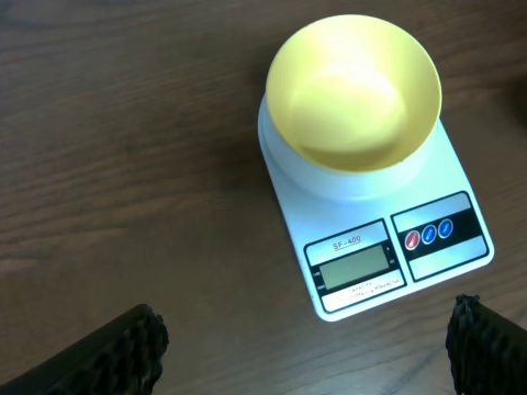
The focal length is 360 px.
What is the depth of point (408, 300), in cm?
28.9
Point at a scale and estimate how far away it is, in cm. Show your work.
Pixel: (388, 228)
Edge pixels: (283, 216), (454, 154)
Size in the image = √((454 − 283)² + (216 − 154)²) = 182 px
True size ≈ 15.1 cm
Distance = focal length × true size ÷ size in the image = 360 × 15.1 ÷ 182 = 29.9 cm
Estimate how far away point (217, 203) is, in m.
0.30
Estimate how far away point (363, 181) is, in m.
0.27
